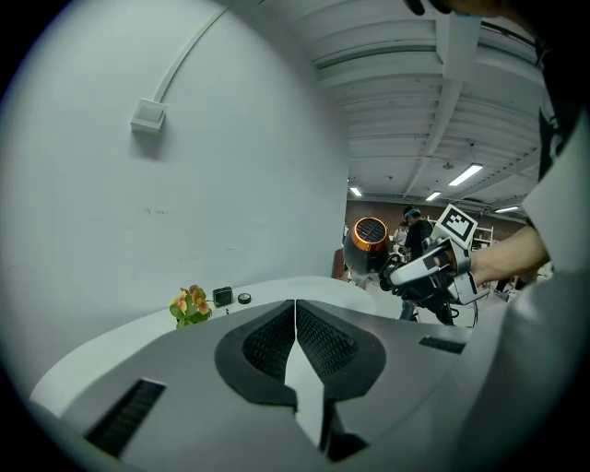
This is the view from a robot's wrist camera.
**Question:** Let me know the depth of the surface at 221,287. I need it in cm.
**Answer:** The depth is 50.1 centimeters.

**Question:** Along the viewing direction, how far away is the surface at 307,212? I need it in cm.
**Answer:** Its depth is about 97.3 centimeters.

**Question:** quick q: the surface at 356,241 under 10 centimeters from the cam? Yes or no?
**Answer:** no

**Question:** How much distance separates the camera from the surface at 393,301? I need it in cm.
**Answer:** Approximately 207.1 centimeters.

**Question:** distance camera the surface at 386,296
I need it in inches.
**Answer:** Roughly 90.1 inches.

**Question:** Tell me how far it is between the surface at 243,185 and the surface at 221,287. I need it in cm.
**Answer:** Somewhere around 42.0 centimeters.

